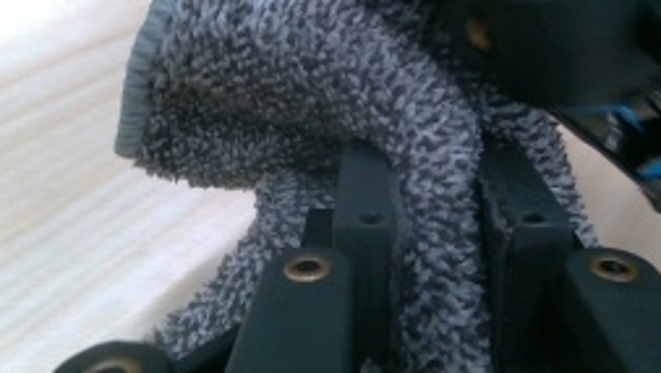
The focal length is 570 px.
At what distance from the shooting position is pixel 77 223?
7.69 inches

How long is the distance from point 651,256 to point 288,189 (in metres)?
0.21

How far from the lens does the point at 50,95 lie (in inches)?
8.45

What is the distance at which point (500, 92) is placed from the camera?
9.4cm

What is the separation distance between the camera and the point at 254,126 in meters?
0.11

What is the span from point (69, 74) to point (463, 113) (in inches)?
7.15

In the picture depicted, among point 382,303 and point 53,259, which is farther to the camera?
point 53,259

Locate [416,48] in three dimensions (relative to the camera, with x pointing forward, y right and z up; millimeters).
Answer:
(89, 14, 22)

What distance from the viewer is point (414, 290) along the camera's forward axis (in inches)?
3.17

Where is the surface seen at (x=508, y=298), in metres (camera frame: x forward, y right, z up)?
(0.074, 0.023, -0.015)

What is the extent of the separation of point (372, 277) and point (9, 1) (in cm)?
22.2

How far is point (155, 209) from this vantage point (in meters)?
0.20

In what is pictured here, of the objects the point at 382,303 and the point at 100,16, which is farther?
the point at 100,16

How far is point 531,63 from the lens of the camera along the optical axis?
7.6 centimetres

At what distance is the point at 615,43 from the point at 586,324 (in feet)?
0.12

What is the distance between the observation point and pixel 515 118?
0.310 feet

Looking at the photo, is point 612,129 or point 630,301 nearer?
point 630,301

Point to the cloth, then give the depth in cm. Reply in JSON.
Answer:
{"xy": [317, 76], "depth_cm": 8.9}
